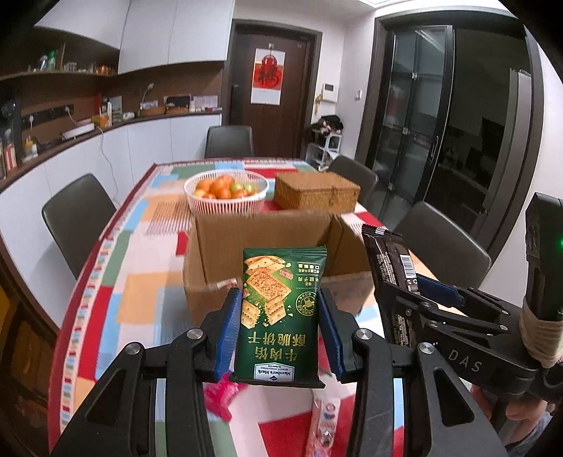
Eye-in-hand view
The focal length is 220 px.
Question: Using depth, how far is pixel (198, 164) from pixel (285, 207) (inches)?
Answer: About 25.1 inches.

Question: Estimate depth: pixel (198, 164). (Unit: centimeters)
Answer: Looks like 102.0 centimeters.

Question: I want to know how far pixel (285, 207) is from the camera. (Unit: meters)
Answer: It's about 0.655 meters away.

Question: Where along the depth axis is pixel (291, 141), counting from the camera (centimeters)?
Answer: That's 243.8 centimeters.

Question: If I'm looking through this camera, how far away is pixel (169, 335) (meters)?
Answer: Somewhere near 0.291 meters.

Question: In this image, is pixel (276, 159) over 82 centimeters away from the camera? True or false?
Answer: True.

